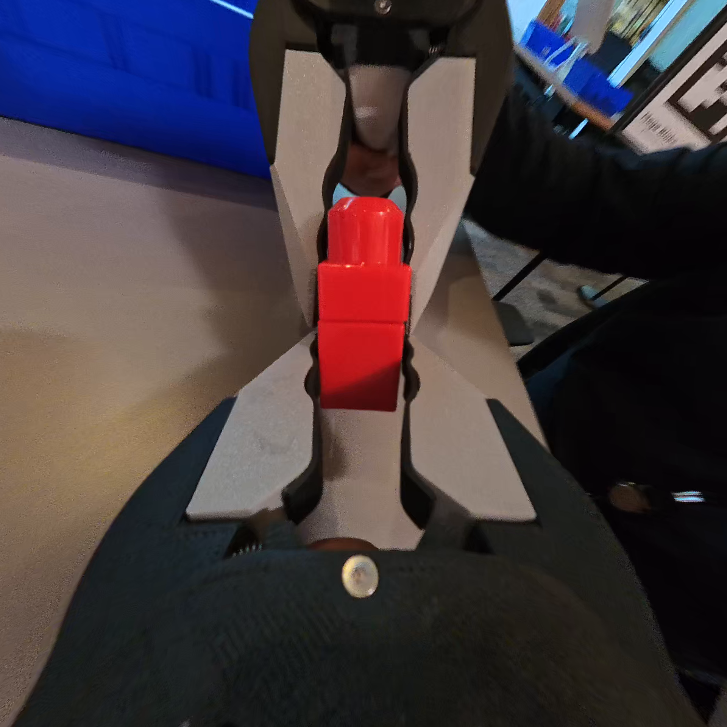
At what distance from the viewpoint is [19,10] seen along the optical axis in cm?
16.1

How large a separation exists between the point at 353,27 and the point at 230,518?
16.5cm

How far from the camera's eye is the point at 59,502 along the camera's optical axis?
0.121 m

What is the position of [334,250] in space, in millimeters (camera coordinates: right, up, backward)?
(-10, 39, -105)

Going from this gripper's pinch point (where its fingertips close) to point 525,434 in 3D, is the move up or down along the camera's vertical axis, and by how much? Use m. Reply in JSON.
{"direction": "down", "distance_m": 0.033}

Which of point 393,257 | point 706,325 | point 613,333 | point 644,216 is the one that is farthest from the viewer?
point 613,333

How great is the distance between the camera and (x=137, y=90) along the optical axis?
0.641 ft

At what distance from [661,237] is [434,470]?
385 mm

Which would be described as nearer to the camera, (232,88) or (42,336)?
(42,336)

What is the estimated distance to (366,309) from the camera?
0.351ft

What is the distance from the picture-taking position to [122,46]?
0.176 meters

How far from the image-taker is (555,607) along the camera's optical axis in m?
0.047

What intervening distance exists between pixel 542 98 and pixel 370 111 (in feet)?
7.657

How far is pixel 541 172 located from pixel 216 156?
28.1cm

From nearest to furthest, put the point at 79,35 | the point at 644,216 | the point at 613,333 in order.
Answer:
the point at 79,35
the point at 644,216
the point at 613,333

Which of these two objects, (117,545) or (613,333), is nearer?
(117,545)

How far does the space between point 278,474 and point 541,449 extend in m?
0.065

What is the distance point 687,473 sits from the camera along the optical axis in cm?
25.3

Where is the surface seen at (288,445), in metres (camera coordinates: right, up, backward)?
(-0.019, -0.021, -0.078)

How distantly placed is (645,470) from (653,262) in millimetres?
212

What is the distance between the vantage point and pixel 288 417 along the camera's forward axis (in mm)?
86

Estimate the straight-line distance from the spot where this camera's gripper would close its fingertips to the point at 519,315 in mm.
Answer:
544

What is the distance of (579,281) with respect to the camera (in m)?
2.229

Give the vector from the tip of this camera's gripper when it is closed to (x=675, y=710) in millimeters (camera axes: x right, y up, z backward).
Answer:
(42, -60, 112)

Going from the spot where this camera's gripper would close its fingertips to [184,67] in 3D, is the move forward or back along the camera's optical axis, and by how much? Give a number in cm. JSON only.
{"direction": "forward", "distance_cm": 3.5}

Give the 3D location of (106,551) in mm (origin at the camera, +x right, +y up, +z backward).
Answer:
(-48, -35, -56)

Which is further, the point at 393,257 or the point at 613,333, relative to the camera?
the point at 613,333
